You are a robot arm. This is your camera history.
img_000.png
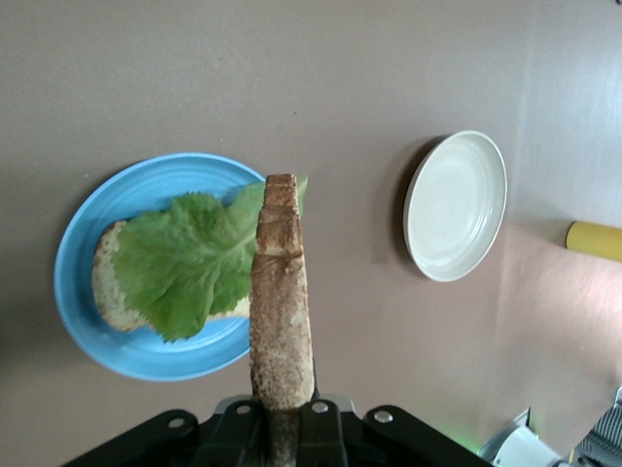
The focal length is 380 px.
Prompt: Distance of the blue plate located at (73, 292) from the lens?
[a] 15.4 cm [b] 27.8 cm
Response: b

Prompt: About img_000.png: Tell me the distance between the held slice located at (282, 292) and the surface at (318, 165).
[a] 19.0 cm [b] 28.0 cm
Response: b

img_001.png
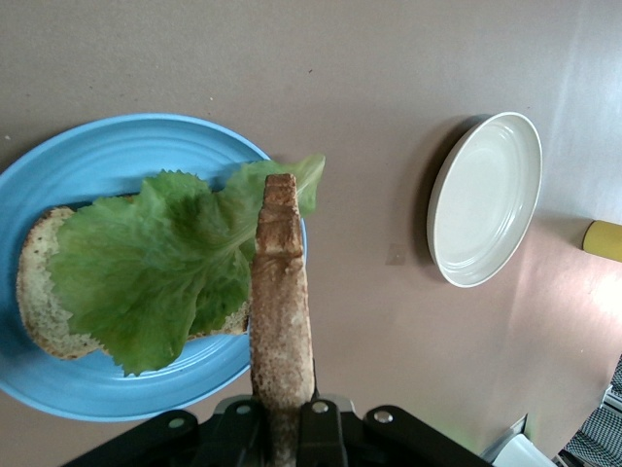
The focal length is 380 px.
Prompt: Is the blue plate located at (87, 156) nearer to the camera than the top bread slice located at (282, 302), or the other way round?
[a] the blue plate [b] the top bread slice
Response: b

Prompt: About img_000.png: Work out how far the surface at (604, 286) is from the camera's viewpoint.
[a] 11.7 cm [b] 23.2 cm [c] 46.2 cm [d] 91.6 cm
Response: d

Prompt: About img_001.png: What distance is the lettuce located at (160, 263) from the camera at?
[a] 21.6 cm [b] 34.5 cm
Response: a

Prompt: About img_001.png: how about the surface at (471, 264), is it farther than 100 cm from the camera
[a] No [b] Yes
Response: a

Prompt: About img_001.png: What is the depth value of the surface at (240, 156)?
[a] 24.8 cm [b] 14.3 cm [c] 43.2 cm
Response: a

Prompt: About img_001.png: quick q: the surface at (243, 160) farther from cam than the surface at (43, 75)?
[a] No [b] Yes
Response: b

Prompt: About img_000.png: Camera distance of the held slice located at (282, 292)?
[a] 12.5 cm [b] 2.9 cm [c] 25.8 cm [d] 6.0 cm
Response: a

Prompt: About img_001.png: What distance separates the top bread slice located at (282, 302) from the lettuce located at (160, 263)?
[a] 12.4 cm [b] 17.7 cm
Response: a

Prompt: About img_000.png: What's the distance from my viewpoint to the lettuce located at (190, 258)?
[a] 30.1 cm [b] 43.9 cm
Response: a

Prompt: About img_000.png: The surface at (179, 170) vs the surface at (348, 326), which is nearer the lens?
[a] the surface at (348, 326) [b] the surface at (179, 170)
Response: b

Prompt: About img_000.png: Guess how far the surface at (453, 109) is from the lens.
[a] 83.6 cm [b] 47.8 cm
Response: b

